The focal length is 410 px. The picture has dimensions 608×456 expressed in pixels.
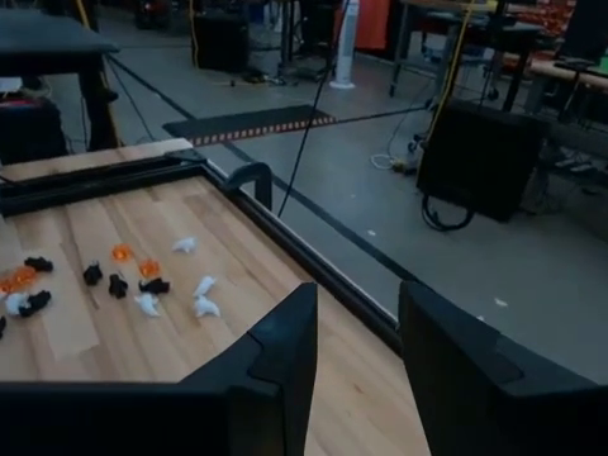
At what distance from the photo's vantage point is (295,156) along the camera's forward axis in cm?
284.5

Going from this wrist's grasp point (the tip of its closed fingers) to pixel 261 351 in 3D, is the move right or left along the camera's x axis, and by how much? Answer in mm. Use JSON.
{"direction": "left", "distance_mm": 21}

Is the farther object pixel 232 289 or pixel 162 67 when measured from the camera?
pixel 162 67

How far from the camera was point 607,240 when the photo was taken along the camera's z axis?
7.546 ft

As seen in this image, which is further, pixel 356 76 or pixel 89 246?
pixel 356 76

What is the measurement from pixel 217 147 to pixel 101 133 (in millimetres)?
1588

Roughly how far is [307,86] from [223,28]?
1038mm

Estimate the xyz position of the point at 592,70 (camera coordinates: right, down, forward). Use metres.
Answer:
(1.543, -0.845, 2.131)

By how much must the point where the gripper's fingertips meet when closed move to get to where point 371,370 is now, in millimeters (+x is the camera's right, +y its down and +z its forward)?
(56, 128, 312)

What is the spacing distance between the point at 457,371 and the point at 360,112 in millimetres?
3963

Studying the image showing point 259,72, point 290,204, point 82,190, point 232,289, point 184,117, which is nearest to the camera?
point 232,289

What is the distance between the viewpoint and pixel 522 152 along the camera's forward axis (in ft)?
6.88

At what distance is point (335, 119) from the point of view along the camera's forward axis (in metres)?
3.62

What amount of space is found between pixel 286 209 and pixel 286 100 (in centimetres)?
197.6

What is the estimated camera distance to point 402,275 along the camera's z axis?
6.106 feet

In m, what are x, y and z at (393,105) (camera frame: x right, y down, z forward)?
(0.901, -1.230, 4.112)

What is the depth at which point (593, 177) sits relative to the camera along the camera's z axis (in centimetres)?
249.5

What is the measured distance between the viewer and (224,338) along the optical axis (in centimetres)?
44.2

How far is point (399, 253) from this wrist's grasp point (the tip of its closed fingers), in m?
1.96

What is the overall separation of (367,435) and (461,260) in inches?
71.28

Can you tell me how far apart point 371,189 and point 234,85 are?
7.492 ft

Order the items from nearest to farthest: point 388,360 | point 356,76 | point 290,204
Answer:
point 388,360 → point 290,204 → point 356,76

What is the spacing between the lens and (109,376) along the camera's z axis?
15.42 inches

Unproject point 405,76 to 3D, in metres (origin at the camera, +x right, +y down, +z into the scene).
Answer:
(1.227, -1.818, 4.895)

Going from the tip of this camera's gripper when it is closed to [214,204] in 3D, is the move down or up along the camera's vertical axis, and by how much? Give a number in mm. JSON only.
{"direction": "up", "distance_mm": 57}

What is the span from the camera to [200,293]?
19.31 inches

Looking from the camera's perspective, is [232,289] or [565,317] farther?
[565,317]
